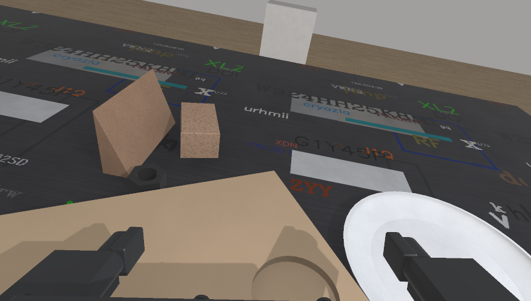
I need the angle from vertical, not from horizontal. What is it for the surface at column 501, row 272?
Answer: roughly 89°
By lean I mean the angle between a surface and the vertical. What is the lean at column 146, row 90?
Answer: roughly 22°
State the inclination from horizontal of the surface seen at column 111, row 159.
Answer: roughly 90°
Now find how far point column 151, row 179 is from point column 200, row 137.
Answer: roughly 5.7 centimeters
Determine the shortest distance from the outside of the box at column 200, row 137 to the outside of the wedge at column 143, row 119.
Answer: roughly 0.7 centimeters
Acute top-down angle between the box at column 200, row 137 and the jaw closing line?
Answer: roughly 77°
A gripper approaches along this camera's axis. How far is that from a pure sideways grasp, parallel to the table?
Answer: roughly 33°
